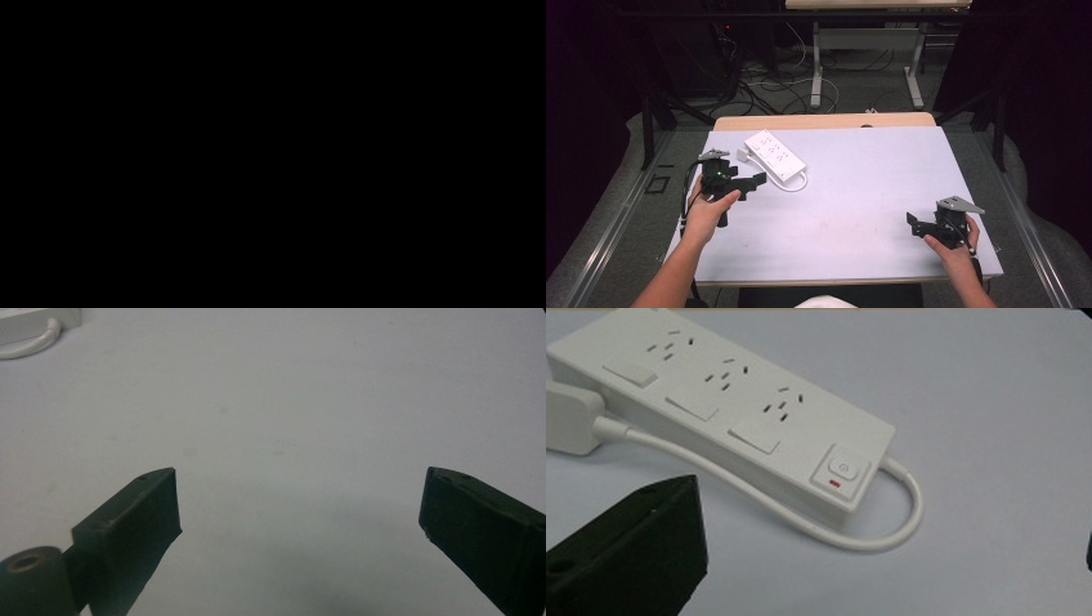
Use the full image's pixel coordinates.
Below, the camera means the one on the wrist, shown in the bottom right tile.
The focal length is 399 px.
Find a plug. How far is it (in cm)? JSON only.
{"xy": [557, 418], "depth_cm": 21.5}
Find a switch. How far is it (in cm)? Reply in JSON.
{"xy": [842, 468], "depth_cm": 24.9}
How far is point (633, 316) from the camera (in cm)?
27.6
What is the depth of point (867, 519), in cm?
26.5
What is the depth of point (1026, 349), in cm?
47.3
